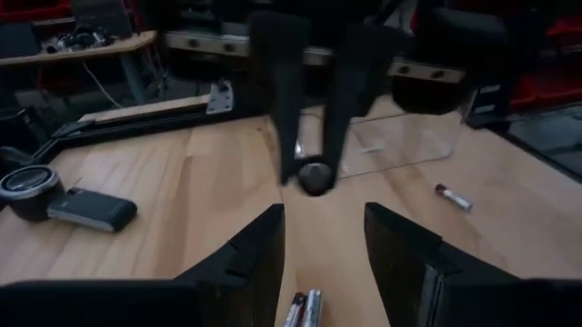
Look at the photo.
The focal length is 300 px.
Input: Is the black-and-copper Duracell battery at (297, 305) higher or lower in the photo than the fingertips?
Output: lower
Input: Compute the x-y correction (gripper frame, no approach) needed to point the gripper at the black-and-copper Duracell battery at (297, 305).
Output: 0.007 m left, 0.133 m down
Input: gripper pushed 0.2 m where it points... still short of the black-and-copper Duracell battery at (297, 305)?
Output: no
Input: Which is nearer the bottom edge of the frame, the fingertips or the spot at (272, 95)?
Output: the fingertips
